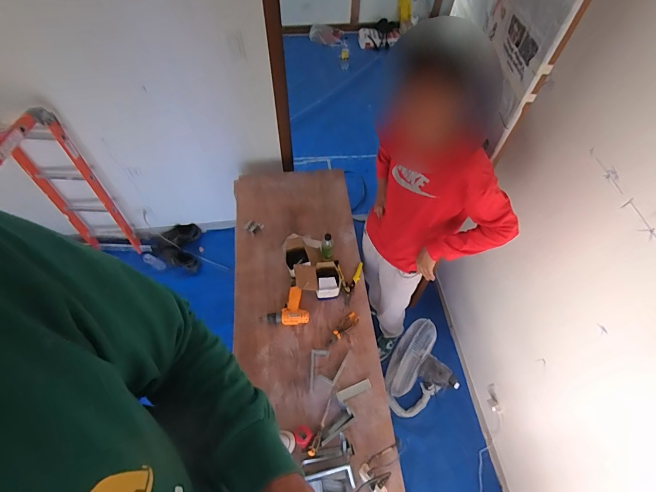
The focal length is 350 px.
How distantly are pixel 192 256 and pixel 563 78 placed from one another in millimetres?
2226

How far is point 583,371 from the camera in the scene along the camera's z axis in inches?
58.56

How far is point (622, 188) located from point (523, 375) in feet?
3.56

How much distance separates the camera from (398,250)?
1407 millimetres

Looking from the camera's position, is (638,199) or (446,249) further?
(446,249)

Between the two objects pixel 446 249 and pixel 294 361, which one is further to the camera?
pixel 294 361

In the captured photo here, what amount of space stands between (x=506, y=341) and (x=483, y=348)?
12.8 cm

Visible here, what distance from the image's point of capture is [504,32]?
104.1 cm

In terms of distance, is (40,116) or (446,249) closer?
(446,249)

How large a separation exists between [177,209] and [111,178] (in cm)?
42.3

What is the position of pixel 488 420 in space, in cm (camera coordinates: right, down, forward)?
(79.0, 86.3, 171.6)

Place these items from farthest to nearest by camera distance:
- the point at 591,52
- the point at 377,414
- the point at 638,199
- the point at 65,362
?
the point at 377,414 → the point at 591,52 → the point at 638,199 → the point at 65,362

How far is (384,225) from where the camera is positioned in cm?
141.8

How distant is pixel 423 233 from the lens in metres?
1.26

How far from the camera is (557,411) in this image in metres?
1.56

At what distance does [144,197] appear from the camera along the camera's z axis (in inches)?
86.54

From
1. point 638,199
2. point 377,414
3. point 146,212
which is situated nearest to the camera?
point 638,199

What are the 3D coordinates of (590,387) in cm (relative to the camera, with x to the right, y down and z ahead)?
(110.1, 59.4, 146.1)

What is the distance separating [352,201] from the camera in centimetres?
261.8

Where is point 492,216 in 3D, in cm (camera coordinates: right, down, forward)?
(50.4, -9.1, 106.7)

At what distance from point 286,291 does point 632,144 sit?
1.26 meters

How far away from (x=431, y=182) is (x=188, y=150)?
5.067 ft

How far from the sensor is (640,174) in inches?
35.70
